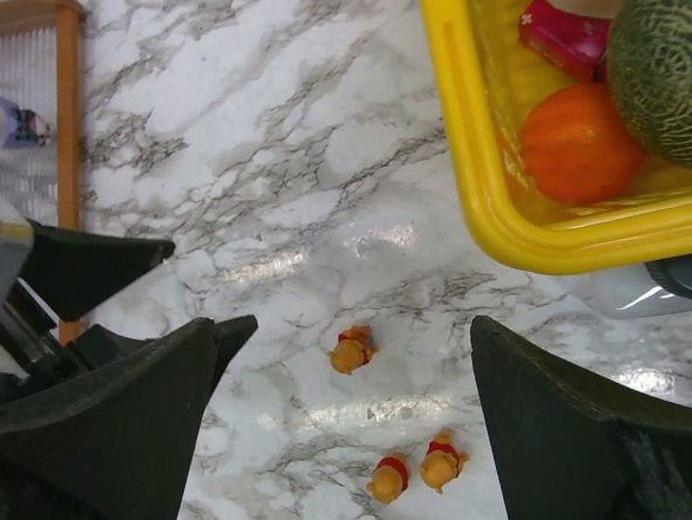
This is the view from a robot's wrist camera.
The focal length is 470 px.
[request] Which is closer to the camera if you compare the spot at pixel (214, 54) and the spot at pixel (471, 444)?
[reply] spot at pixel (471, 444)
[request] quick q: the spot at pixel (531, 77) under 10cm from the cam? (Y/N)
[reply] N
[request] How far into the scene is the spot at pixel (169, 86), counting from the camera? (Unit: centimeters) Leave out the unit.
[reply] 45.8
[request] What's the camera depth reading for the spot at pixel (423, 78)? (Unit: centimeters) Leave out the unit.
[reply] 37.4
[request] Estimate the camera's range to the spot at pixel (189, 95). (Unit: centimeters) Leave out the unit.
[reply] 45.0
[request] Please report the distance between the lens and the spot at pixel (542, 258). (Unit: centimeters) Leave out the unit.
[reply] 12.2
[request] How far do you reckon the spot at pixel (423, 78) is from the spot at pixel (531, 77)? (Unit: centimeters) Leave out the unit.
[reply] 8.4
